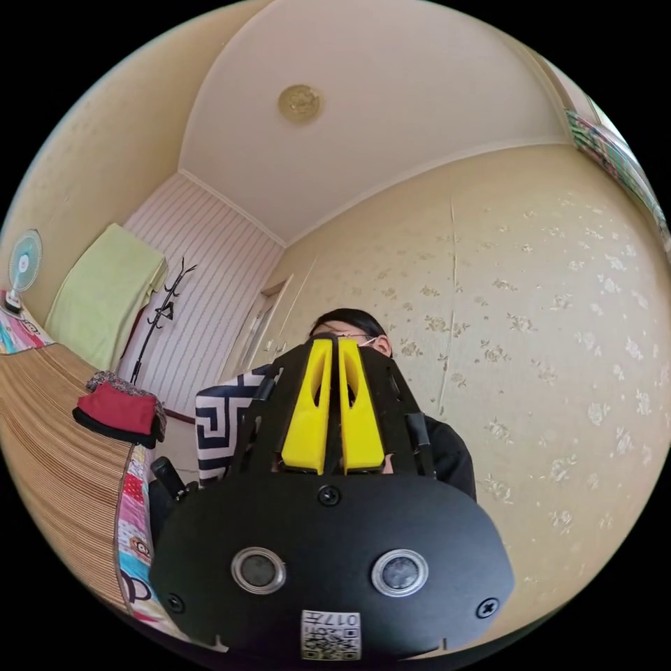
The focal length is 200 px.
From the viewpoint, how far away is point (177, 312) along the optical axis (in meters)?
2.180

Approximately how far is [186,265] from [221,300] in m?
0.742

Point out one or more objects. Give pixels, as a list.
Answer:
- pale green sheet [105,293]
- coat stand [161,314]

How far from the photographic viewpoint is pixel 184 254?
216.6cm

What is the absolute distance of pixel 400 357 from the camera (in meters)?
0.835

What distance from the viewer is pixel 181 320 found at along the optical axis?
223.6 centimetres

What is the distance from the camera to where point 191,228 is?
2172mm

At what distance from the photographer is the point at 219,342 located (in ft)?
8.693

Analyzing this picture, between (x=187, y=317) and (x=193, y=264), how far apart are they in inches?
30.61

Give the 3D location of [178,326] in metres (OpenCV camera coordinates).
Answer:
(-2.195, -0.214, 2.208)

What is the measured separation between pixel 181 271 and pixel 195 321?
748mm

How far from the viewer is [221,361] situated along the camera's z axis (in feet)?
8.788

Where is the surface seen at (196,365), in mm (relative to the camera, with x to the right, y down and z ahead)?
(-2031, 349, 2405)

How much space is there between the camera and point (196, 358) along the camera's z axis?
2.412 m
